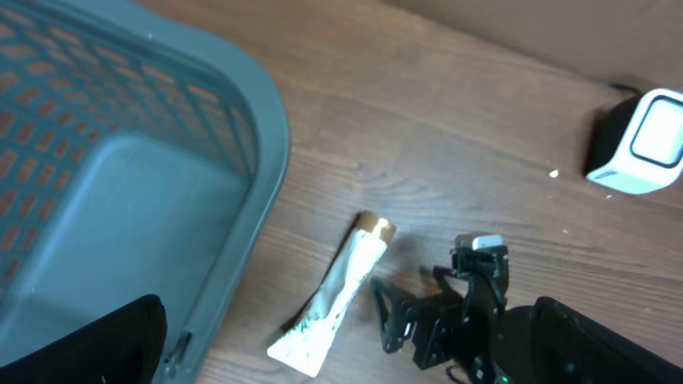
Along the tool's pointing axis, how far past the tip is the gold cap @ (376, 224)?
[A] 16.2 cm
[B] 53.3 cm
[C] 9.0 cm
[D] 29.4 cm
[D] 29.4 cm
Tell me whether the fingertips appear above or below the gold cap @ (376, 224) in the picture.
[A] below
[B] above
[A] below
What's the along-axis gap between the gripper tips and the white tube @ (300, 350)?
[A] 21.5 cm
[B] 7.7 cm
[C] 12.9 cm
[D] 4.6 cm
[A] 21.5 cm
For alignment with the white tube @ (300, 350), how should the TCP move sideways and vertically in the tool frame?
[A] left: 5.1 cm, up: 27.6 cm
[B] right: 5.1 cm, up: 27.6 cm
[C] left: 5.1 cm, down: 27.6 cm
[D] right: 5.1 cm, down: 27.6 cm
[C] left: 5.1 cm, down: 27.6 cm
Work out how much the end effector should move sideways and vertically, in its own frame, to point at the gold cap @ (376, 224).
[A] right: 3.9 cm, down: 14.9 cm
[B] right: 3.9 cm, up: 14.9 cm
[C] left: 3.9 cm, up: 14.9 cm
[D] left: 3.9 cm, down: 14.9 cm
[A] right: 3.9 cm, down: 14.9 cm
